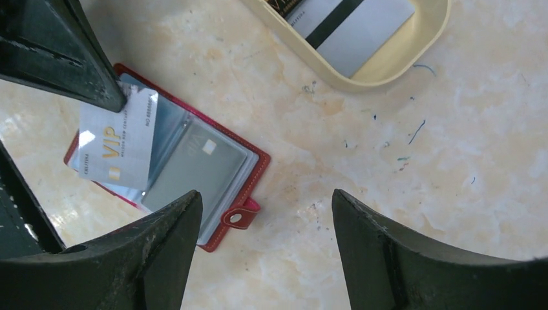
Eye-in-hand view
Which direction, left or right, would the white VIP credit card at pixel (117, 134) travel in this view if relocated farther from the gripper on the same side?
left
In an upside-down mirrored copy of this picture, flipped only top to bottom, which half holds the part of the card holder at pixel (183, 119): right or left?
left
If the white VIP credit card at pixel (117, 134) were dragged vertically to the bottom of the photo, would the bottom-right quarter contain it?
no
